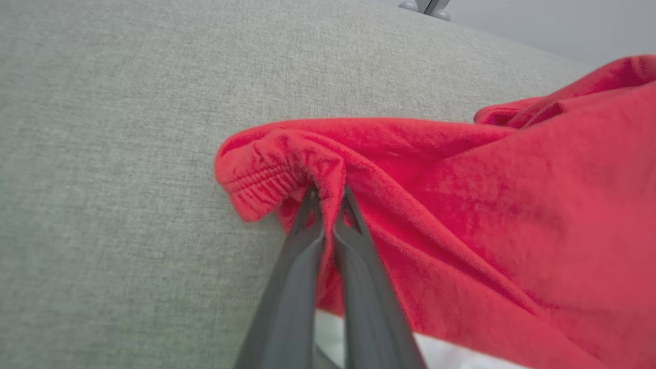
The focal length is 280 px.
What's the camera's distance to the surface at [489, 4]? Round it. Reply in plain English.
Answer:
The camera sees the surface at [489, 4] at a depth of 50 cm.
What's the distance from my viewpoint to the surface at [63, 14]? Round it. Reply in plain English.
Answer:
Along the camera's viewing axis, the surface at [63, 14] is 15 cm out.
Pick the farther one: the surface at [141, 326] or the surface at [550, 28]. Reply in plain English.
Answer:
Of the surface at [141, 326] and the surface at [550, 28], the more remote from the camera is the surface at [550, 28].
Which one is more distant from the lens: the surface at [551, 75] or the surface at [70, 246]? Reply in plain English.
Answer:
Looking at the surface at [551, 75] and the surface at [70, 246], the one further back is the surface at [551, 75].
Let me know the depth of the surface at [59, 255]. Round it. Reply in plain English.
Answer:
The distance from the camera to the surface at [59, 255] comes out to 10 cm.
